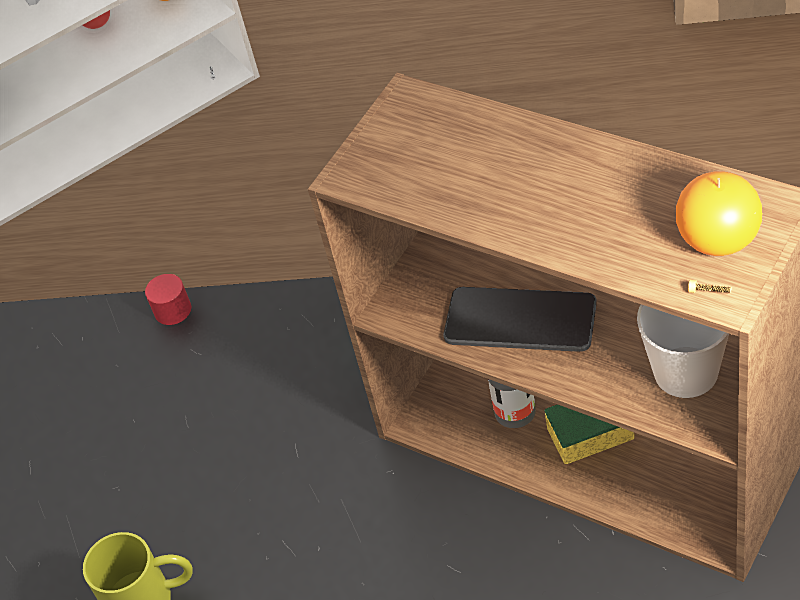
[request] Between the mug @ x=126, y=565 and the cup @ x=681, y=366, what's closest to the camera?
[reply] the cup
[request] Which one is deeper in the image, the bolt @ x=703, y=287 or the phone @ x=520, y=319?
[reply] the phone
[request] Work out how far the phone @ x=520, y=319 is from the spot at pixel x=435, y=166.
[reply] 0.22 meters
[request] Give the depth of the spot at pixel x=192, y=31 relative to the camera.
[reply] 3.35 meters
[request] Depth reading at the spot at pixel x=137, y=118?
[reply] 3.47 meters
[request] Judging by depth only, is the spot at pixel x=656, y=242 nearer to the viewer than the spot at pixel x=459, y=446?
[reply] yes
